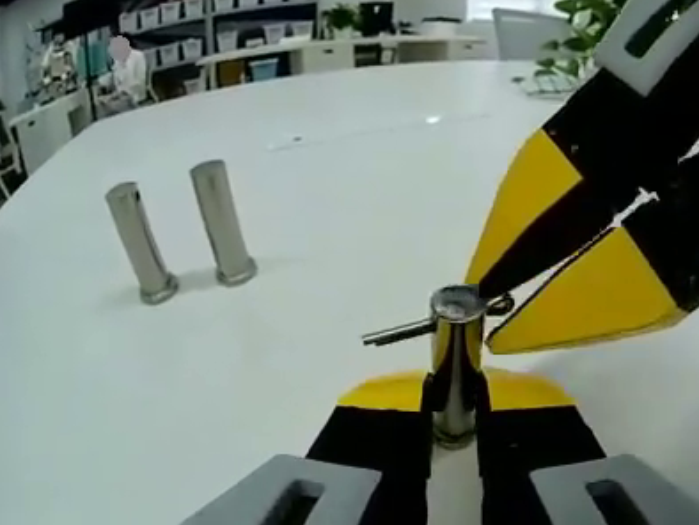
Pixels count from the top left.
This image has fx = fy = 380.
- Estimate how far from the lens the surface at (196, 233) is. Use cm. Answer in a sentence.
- The z-distance from the camera to the surface at (196, 233) is 25.7 centimeters.
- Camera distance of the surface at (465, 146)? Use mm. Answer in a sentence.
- From where the picture was taken, the surface at (465, 146) is about 351 millimeters away.
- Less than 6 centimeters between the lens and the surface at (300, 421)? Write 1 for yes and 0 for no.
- 0
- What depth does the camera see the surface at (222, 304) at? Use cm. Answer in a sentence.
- Along the camera's viewing axis, the surface at (222, 304) is 19.3 centimeters out.
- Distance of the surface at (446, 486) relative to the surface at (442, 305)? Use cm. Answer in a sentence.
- As the crow flies, the surface at (442, 305) to the surface at (446, 486) is 6.5 centimeters.
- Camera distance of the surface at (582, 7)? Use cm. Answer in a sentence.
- The distance between the lens and the surface at (582, 7) is 46.8 centimeters.
